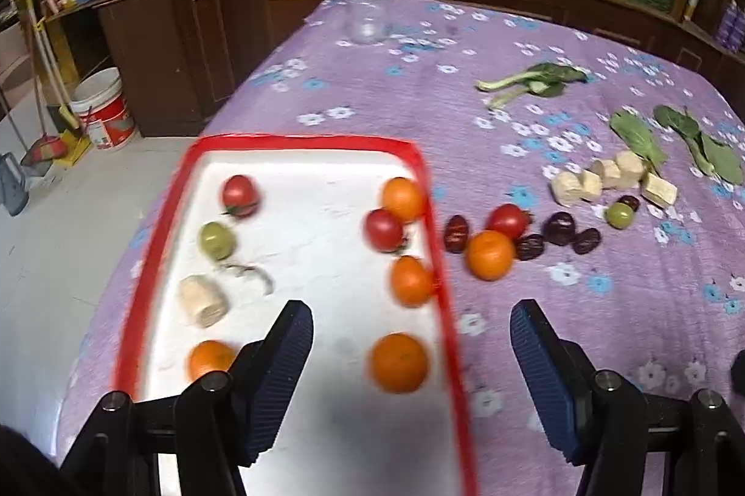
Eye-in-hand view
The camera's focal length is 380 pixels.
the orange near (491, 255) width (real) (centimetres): 4
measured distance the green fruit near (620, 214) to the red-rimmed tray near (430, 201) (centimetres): 18
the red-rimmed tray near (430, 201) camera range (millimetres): 284
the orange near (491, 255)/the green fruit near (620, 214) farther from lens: green fruit
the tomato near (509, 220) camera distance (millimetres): 284
